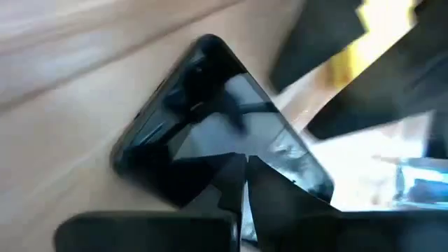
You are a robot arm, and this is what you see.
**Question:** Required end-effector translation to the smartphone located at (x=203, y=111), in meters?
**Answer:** 0.022 m left, 0.023 m up, 0.020 m forward

